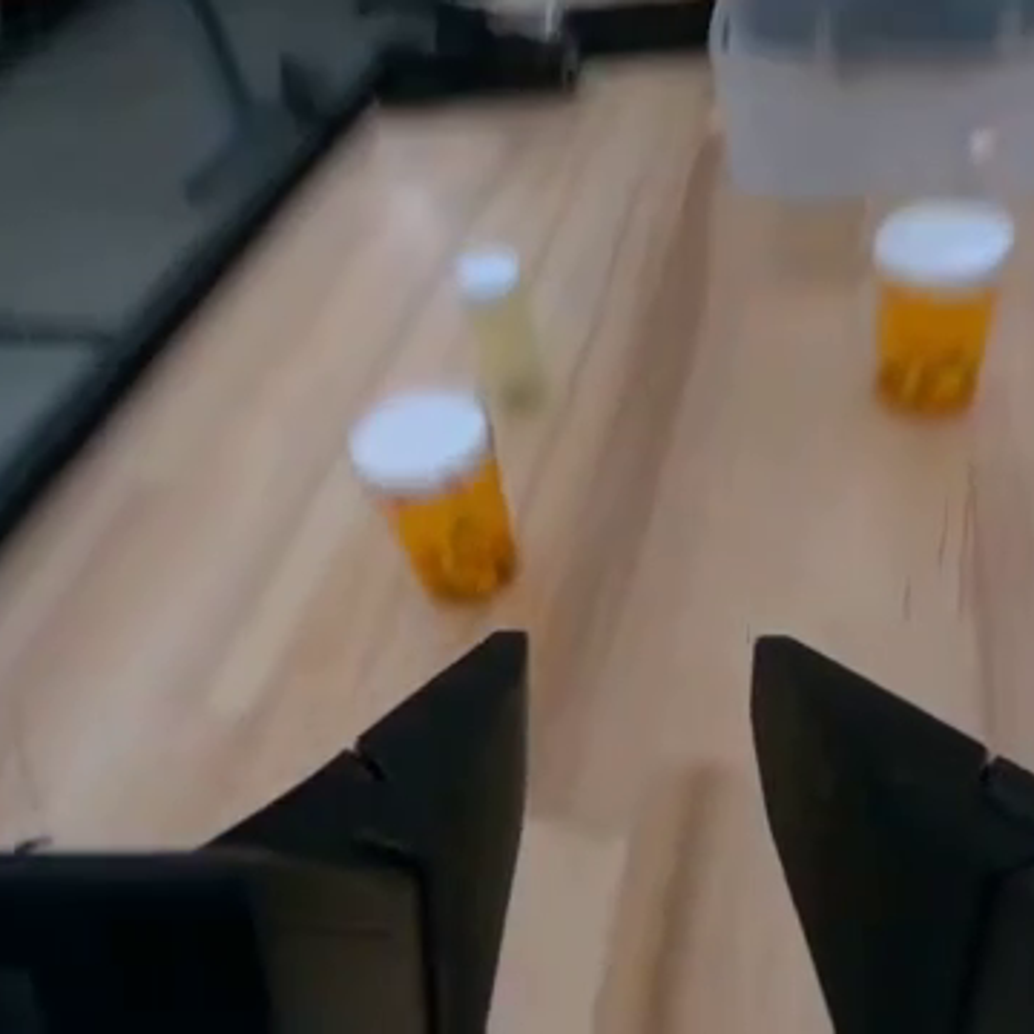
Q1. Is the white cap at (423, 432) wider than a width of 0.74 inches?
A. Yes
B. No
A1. A

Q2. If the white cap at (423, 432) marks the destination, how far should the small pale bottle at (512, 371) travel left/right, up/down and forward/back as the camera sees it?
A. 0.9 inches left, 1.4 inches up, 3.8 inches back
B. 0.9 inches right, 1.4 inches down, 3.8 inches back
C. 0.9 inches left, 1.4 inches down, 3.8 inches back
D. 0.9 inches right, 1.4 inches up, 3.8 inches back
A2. C

